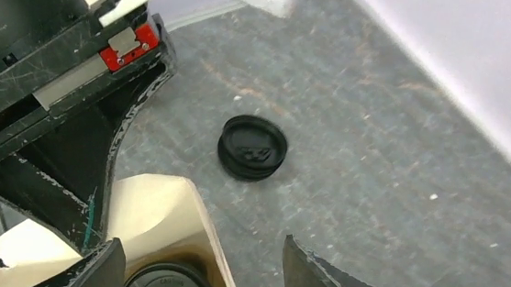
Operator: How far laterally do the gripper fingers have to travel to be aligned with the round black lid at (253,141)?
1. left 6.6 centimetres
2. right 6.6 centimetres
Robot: 2
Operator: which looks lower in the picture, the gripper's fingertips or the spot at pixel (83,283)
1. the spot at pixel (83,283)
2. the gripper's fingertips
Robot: 1
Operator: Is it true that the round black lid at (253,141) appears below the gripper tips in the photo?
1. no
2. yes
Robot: 1
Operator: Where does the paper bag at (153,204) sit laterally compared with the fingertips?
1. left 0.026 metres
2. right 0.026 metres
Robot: 1
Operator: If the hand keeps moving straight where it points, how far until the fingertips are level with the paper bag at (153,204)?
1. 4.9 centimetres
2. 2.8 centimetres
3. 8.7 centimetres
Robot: 1
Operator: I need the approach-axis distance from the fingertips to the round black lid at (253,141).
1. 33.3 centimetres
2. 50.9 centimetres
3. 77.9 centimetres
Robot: 1
